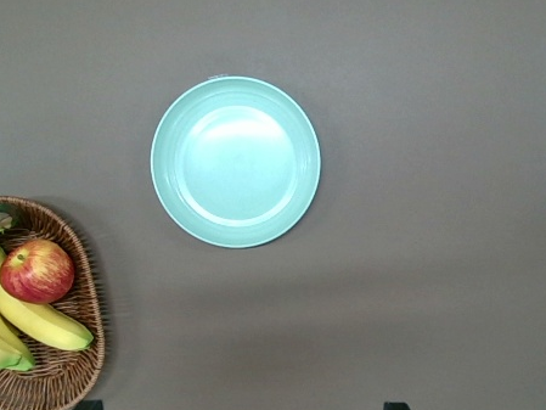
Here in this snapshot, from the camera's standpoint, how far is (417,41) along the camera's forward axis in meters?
0.561

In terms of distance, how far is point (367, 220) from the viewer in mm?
576

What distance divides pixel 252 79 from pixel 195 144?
4.00 inches

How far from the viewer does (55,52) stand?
0.578 m

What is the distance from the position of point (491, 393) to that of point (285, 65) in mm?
485

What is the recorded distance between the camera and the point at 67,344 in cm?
55.5

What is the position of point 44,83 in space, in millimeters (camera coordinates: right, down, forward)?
(-278, -147, 581)

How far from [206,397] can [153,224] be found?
0.234m

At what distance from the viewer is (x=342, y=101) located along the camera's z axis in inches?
22.39

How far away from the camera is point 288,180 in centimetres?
56.9

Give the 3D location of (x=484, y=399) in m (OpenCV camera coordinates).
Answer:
(0.271, 0.249, 0.585)

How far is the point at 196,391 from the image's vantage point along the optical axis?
1.968 feet

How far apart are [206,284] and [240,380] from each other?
5.25 inches

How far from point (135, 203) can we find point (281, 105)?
8.49 inches

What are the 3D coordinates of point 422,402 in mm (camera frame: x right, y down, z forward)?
(193, 253, 588)

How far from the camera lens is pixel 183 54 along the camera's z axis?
57.3 centimetres

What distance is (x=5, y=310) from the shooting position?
0.548 m

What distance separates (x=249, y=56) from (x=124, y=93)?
6.20 inches
